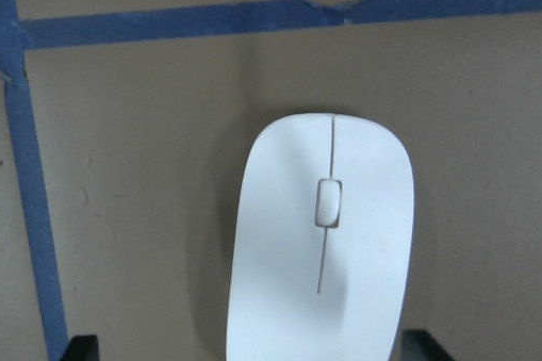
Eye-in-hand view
The forward offset of the mouse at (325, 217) from the gripper's fingertips along the approach axis is six millimetres.
In the end effector frame, the vertical misalignment between the approach axis and the mouse is forty millimetres up.
The lateral offset of the mouse from the gripper fingertips is twenty-six millimetres to the right.
